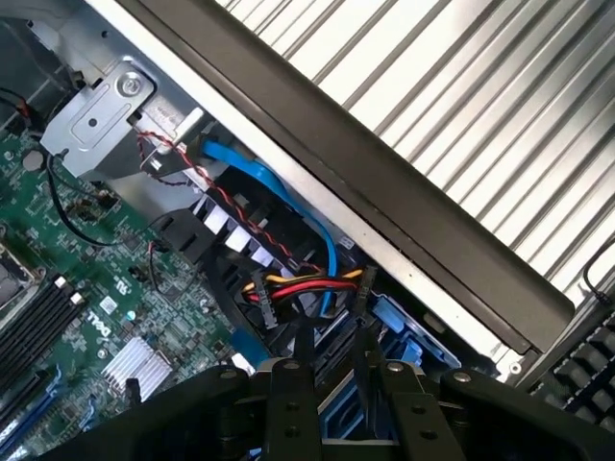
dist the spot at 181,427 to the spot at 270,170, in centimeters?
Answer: 13.3 centimeters
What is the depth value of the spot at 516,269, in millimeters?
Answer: 174 millimeters
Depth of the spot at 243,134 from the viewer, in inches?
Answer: 7.4 inches
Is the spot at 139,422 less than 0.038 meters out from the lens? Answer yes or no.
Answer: No
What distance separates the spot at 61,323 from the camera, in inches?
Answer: 13.2 inches
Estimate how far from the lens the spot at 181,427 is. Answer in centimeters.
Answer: 8.4 centimeters
